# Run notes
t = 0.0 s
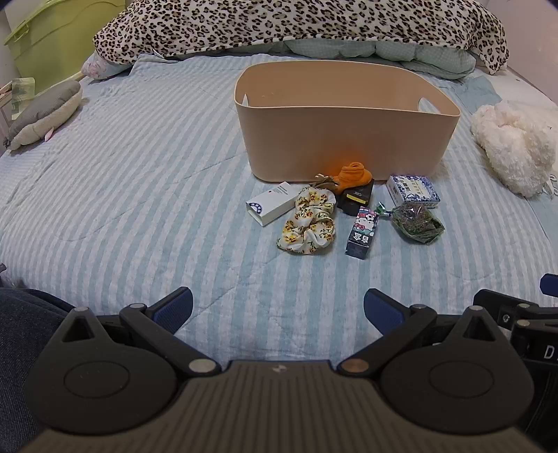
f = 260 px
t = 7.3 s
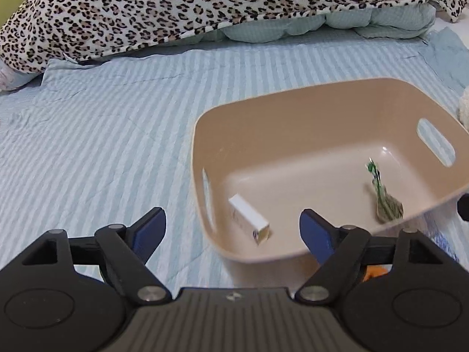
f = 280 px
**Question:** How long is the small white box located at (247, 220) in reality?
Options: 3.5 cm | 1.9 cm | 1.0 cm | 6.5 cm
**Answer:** 6.5 cm

